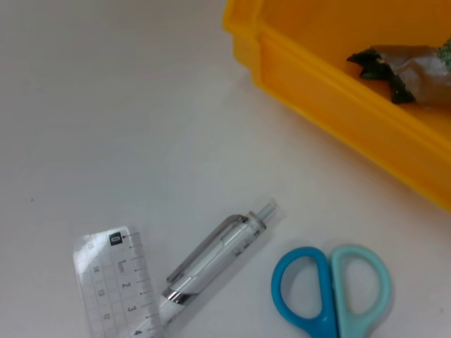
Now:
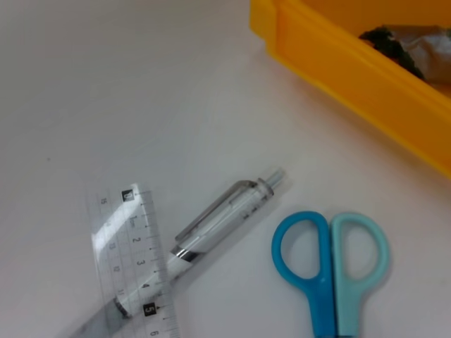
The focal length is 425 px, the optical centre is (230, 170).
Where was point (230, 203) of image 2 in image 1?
[221, 240]
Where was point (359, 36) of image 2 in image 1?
[347, 60]
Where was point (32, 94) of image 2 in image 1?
[13, 135]
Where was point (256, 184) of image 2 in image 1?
[247, 218]
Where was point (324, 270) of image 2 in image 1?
[326, 308]
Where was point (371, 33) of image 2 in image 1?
[360, 55]
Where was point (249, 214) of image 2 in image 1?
[241, 250]
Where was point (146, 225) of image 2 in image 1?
[136, 269]
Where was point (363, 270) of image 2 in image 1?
[364, 304]
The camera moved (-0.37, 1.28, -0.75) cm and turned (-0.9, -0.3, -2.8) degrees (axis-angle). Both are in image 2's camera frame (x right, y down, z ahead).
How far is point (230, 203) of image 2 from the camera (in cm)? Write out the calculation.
Match in image 1: (221, 240)
Lens distortion: small
With the camera's turn undone = (221, 240) rotated by (0.9, 0.3, 2.8) degrees = (220, 233)
Shift in y = 233 - 203 = 30 px
Pixels from centre = 233 - 170 = 63 px
Depth = (focal length * move down - pixels from centre * move ahead) / shift = (425 * 1.28 - 63 * (-0.75)) / 30 = (544 - (-47.25)) / 30 = 591.25 / 30 = 19.7 cm
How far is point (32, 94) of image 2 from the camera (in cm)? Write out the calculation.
Match in image 1: (13, 135)
Lens distortion: small
With the camera's turn undone = (13, 135) rotated by (0.9, 0.3, 2.8) degrees = (18, 118)
Shift in y = 118 - 94 = 24 px
Pixels from centre = 118 - 170 = -52 px
Depth = (focal length * move down - pixels from centre * move ahead) / shift = (425 * 1.28 - (-52) * (-0.75)) / 24 = (544 - 39) / 24 = 505 / 24 = 21.0 cm
